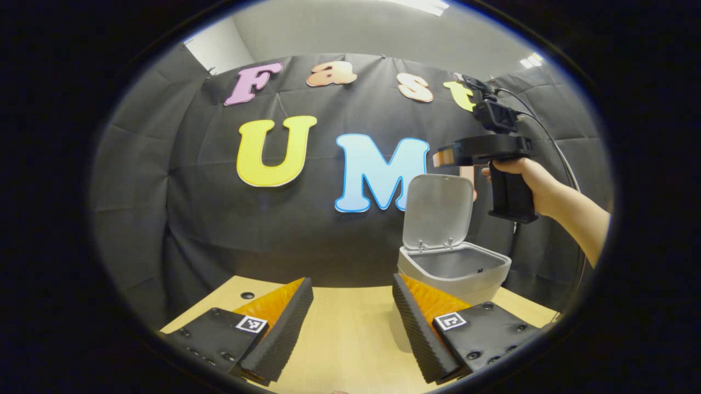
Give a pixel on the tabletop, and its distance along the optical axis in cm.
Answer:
[351, 329], 39.2 cm

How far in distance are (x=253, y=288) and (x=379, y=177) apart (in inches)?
29.05

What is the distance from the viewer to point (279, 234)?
0.645 m

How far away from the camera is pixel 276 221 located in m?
0.642

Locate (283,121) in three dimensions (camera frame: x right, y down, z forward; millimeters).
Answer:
(-279, -393, 630)

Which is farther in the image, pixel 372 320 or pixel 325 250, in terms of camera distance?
pixel 325 250

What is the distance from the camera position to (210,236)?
607mm

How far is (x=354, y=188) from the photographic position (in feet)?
2.158

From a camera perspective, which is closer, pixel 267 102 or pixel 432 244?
pixel 432 244

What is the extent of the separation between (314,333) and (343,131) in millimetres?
819

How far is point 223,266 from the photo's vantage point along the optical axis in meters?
0.619

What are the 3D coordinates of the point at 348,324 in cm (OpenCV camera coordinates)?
(-0.2, 42.5, 41.8)

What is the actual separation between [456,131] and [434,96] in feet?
0.838

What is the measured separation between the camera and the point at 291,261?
0.655 m

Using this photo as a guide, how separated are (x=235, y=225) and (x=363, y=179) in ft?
1.893

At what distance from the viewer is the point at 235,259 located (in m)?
0.627

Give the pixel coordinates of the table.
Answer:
[351, 351]

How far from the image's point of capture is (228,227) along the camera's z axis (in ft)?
2.026

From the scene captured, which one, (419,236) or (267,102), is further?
(267,102)
